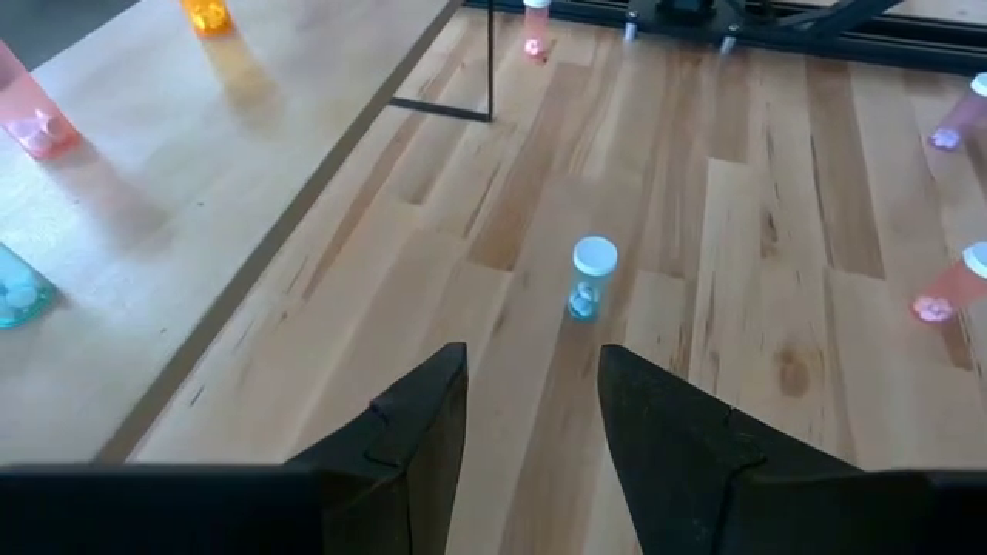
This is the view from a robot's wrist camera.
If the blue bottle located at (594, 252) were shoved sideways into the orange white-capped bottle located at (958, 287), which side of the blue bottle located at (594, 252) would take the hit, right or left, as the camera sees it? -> right
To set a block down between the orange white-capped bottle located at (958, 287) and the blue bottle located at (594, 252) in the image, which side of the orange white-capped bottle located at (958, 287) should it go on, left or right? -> left
